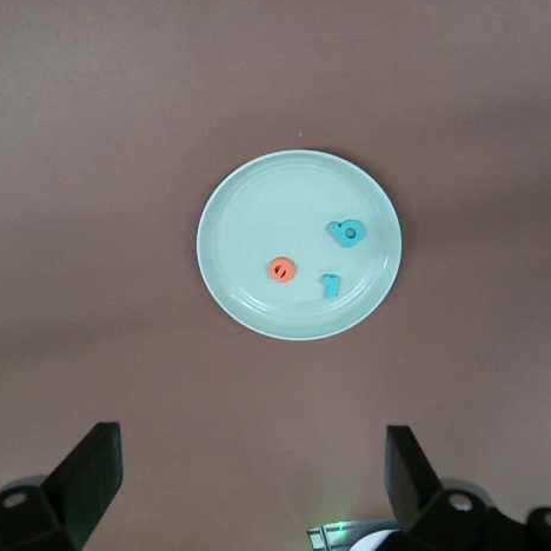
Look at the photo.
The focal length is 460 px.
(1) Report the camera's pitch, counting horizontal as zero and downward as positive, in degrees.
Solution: 65 degrees.
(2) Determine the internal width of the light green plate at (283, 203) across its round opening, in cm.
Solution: 19 centimeters.
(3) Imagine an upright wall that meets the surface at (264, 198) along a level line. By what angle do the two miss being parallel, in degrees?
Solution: 87 degrees.
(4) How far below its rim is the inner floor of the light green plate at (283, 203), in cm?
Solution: 2 centimeters.
